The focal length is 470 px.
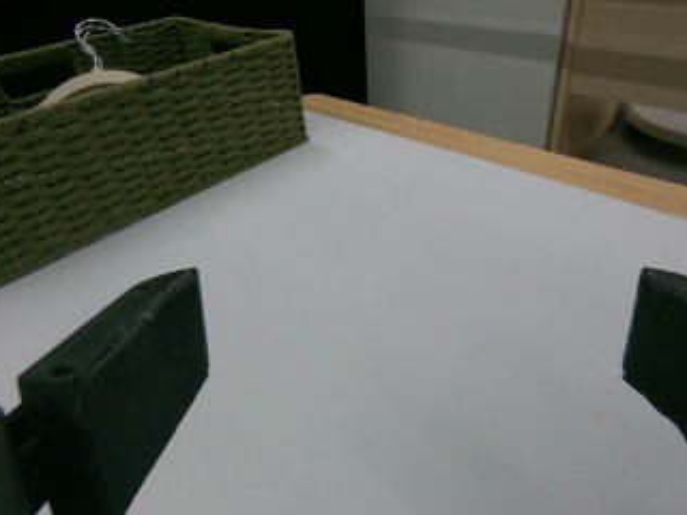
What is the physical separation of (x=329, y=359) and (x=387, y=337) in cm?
3.9

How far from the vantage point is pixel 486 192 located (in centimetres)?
42.4

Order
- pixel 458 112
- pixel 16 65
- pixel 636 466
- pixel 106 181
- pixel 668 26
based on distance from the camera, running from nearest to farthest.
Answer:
pixel 636 466 → pixel 106 181 → pixel 16 65 → pixel 668 26 → pixel 458 112

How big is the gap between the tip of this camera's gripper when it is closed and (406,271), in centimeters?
24.0

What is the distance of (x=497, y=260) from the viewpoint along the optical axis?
0.345m

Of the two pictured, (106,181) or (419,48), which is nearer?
(106,181)

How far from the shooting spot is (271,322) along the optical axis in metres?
0.322

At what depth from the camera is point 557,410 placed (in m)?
0.242

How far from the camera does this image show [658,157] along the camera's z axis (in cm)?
161.5

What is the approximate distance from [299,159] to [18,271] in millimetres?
278

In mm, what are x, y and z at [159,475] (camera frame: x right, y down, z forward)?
(-93, 111, 244)

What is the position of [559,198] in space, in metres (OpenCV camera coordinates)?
(0.193, -0.053, 0.404)

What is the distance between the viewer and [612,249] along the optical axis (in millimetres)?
339

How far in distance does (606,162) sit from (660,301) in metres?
1.832

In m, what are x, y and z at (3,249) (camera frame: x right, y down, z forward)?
(-0.269, -0.006, 0.386)

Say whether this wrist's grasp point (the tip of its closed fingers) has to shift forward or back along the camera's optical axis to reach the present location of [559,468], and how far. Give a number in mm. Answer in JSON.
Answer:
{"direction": "forward", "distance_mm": 106}

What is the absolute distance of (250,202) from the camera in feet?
1.505

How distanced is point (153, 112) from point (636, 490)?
443 millimetres

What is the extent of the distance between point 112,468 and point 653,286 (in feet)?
0.301

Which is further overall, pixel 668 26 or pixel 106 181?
pixel 668 26

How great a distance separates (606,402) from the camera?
0.793 feet

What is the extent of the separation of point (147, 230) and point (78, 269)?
0.065 meters

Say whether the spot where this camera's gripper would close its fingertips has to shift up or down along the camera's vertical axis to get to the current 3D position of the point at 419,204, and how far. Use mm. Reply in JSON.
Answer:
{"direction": "up", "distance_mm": 54}

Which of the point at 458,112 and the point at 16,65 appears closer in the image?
the point at 16,65

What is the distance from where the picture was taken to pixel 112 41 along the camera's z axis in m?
0.606

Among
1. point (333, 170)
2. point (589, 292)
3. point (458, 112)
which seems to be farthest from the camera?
point (458, 112)

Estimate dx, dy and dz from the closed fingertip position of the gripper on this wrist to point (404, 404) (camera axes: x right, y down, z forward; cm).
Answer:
(1.8, 7.5, 14.6)
